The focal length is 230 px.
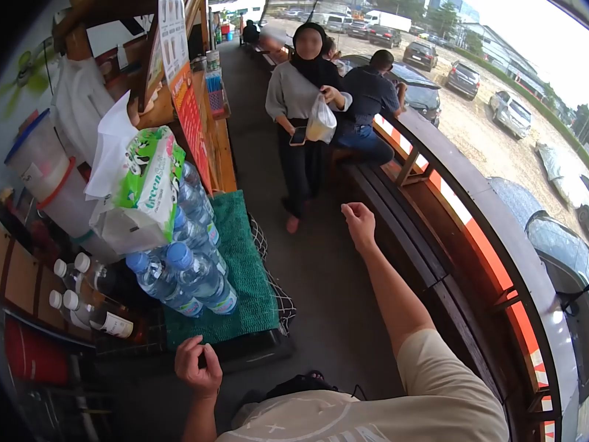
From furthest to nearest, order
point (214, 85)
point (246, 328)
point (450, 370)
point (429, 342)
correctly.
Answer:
point (214, 85)
point (246, 328)
point (429, 342)
point (450, 370)

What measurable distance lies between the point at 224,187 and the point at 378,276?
2.605 ft

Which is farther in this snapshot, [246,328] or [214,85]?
[214,85]

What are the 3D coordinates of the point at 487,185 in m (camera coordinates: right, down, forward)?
(1.518, -0.305, 1.294)

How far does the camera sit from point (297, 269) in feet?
5.647

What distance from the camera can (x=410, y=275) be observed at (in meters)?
1.202

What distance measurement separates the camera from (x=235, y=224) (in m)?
0.574

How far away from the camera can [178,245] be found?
267 millimetres

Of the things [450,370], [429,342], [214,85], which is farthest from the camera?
[214,85]

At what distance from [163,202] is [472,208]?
5.558 feet

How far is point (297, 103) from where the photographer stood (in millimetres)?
1106

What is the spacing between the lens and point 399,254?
1277mm

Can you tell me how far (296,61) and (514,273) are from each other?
6.057ft

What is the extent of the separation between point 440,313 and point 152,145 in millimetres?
1462

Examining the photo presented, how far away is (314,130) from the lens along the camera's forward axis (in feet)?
3.191

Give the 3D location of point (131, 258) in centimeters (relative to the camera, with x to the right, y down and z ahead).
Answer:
(-22.6, 4.9, 25.1)

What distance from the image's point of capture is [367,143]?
1.782 meters

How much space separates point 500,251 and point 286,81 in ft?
5.370

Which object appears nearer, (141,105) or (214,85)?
(141,105)

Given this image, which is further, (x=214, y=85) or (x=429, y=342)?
(x=214, y=85)

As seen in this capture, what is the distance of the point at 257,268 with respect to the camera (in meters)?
0.514

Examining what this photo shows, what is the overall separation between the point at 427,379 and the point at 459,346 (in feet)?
3.774

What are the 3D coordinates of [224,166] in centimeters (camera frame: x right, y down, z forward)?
(-36.4, -28.2, 111.3)
